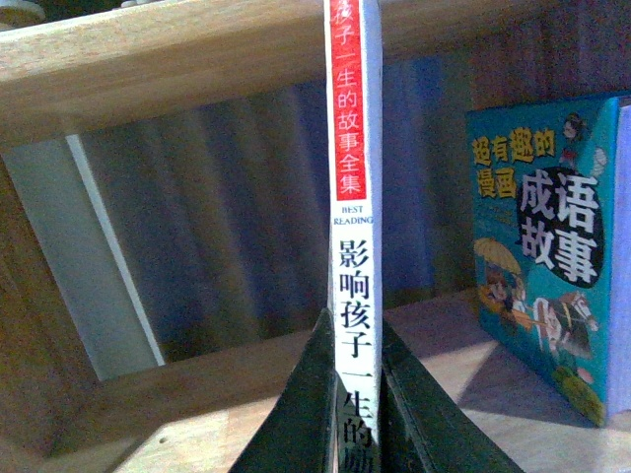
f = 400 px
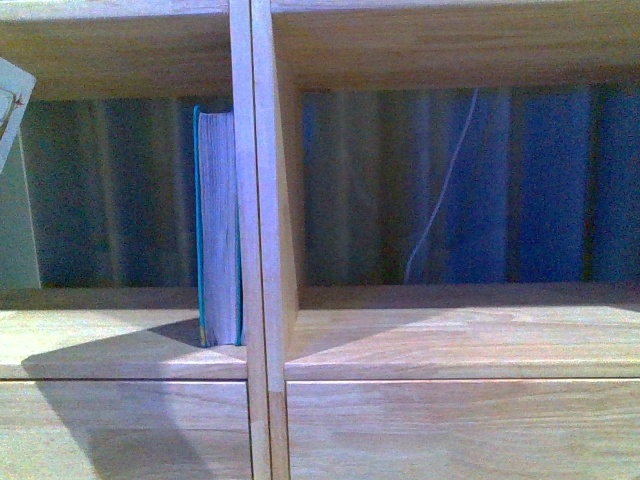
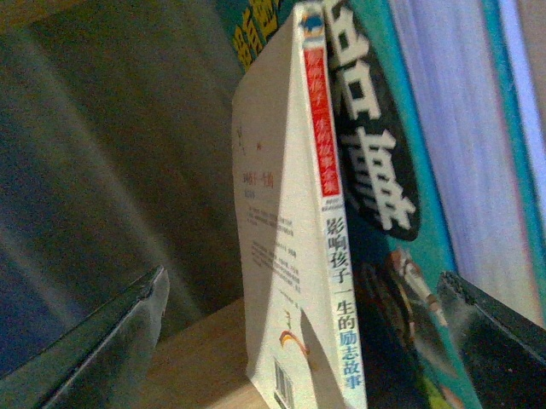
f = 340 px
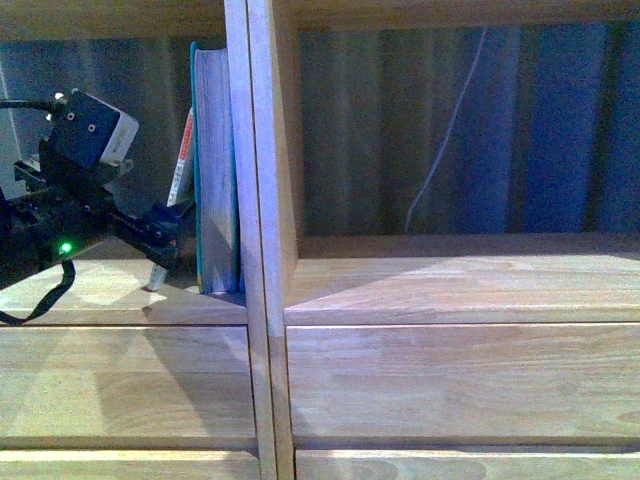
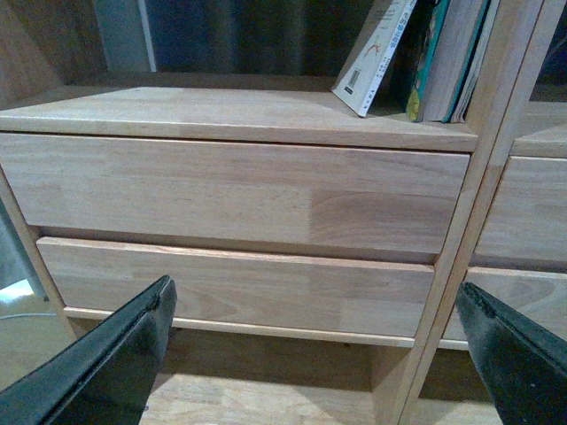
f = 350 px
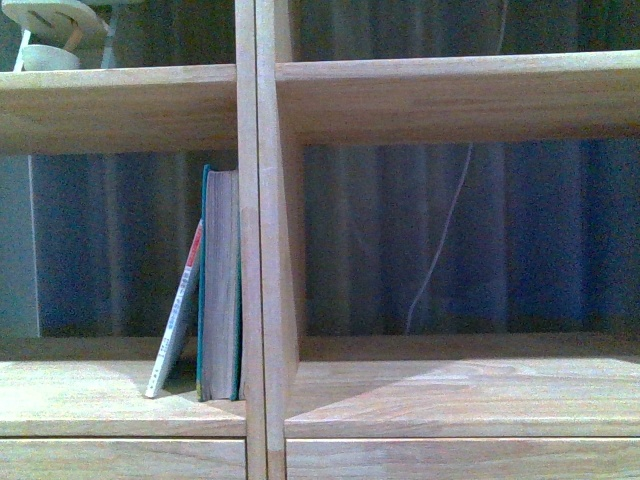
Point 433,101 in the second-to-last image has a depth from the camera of 15.1 inches.
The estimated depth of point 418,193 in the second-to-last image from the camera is 15.7 inches.
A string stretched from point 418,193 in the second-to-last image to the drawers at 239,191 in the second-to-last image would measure 8.1 inches.
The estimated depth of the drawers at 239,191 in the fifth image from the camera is 16.5 inches.
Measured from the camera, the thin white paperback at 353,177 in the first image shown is 2.9 inches away.
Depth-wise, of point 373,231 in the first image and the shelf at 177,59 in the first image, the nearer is point 373,231 in the first image.
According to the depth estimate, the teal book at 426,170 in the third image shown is 3.8 inches from the camera.
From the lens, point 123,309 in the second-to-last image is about 3.3 inches away.
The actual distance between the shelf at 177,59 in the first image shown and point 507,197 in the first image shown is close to 11.6 inches.
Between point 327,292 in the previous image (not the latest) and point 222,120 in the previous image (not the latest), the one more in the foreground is point 222,120 in the previous image (not the latest).
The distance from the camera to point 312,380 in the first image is 2.9 inches.
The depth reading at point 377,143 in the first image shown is 3.0 inches.
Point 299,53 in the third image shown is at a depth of 4.0 inches.
